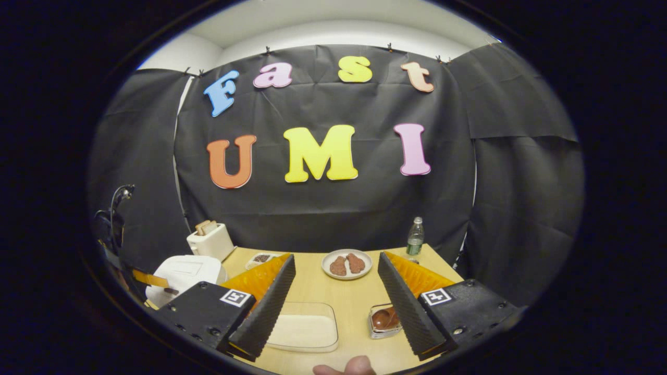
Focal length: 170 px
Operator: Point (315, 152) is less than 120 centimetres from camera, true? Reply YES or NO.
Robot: YES
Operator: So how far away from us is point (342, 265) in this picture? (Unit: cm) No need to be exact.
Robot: 60 centimetres
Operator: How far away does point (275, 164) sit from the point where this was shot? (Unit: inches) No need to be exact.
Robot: 31 inches
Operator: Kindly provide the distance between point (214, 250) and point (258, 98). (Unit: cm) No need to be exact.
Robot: 89 centimetres
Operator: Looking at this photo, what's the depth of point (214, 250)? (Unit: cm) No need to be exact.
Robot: 54 centimetres
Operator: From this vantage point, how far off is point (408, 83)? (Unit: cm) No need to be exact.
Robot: 74 centimetres
